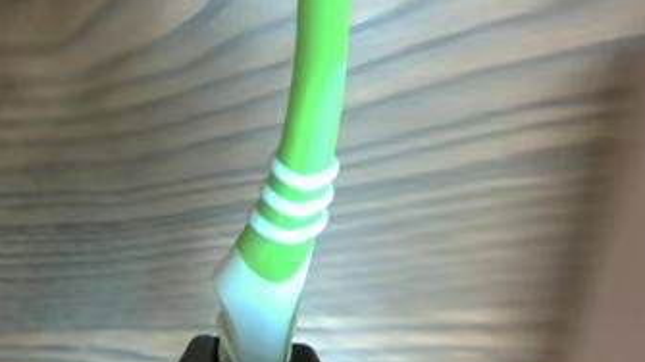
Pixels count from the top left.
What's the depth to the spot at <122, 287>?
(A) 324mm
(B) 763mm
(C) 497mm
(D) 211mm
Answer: D
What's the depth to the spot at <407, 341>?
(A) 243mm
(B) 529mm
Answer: A
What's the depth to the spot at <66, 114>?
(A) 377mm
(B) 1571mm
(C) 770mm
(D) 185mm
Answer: D
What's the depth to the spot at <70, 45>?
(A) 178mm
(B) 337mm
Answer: A
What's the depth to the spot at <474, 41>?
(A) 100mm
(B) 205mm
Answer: B
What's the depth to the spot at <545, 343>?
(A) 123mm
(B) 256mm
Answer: B
